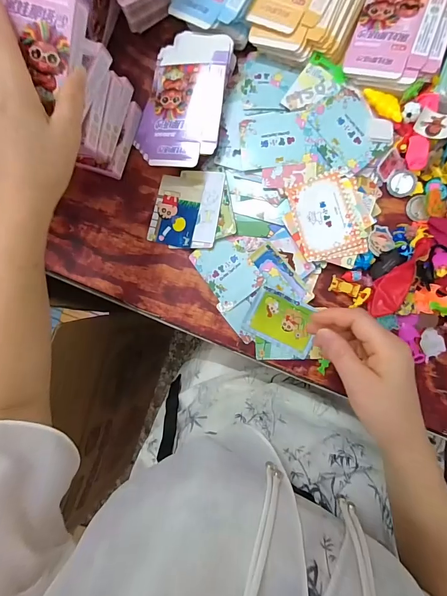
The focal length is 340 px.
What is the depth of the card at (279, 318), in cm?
40.3
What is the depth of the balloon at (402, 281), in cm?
37.9
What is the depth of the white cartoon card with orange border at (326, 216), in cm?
38.5
